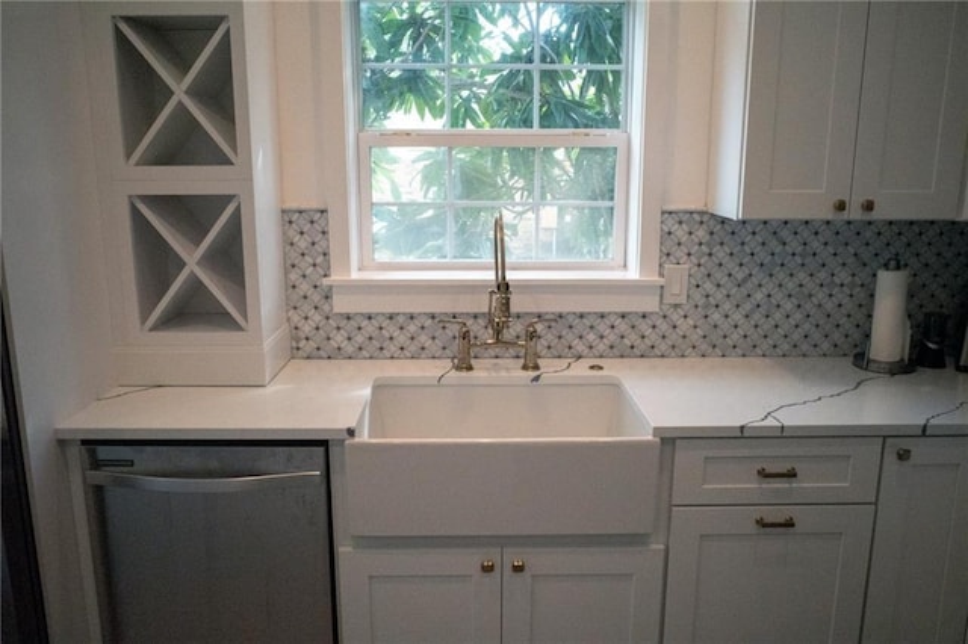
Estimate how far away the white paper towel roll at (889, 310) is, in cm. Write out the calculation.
Endpoints: (895, 269), (886, 363)
Actual size ≈ 27.4 cm
Size in pixels = √((895 - 886)² + (363 - 269)²) = 94 px
Focal length ≈ 700 px
Distance = focal length × actual size / size in pixels = 700 × 27.4 / 94 = 204.0 cm
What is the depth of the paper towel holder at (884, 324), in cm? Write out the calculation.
Endpoints: (890, 259), (895, 374)
Actual size ≈ 33.8 cm
Size in pixels = √((895 - 890)² + (374 - 259)²) = 115 px
Distance = focal length × actual size / size in pixels = 700 × 33.8 / 115 = 205.7 cm
